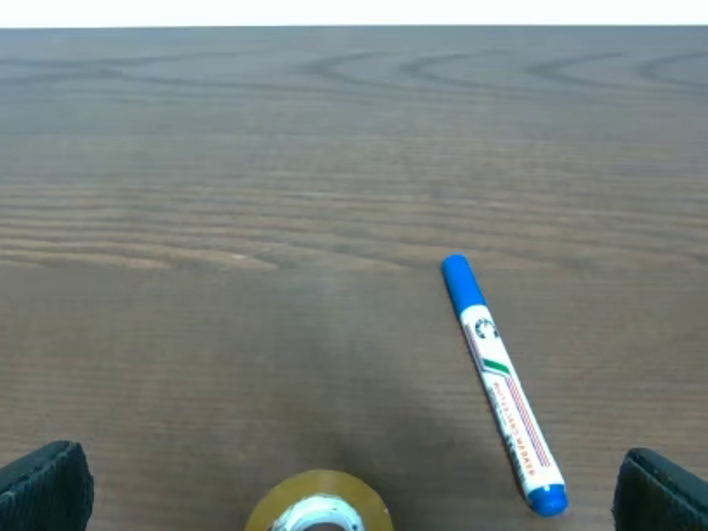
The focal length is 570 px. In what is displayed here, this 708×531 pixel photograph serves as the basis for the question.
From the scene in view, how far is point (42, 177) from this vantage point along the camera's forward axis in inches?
15.35

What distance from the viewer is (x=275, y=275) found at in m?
0.32

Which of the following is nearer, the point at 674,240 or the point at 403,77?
the point at 674,240

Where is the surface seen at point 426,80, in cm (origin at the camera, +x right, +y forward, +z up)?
(6.1, 48.4, 15.7)

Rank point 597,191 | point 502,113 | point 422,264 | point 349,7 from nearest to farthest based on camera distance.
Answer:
point 422,264 → point 597,191 → point 502,113 → point 349,7

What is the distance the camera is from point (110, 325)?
0.973 feet

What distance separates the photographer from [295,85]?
0.48 meters

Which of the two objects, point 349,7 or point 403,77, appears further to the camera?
point 349,7

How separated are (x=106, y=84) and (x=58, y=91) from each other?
41 millimetres

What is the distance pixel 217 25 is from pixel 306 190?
0.967ft

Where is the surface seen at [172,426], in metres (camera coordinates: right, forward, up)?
(-0.083, 0.254, -0.073)

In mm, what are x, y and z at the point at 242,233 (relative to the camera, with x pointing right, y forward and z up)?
(-69, 347, 20)

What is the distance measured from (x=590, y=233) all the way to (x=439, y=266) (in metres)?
0.10

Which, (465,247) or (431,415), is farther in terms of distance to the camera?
(465,247)

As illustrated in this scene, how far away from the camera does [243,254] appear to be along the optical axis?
0.33 meters

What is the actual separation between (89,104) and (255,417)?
33.6 centimetres

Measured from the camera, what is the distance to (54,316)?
301mm

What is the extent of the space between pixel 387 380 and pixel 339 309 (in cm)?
5.2

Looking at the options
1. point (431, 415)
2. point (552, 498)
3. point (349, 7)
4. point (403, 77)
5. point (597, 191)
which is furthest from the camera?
point (349, 7)

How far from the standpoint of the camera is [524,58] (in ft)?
1.68

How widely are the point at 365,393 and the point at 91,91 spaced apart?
1.236 feet

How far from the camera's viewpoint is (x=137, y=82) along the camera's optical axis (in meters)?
0.49

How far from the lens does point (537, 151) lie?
1.332ft
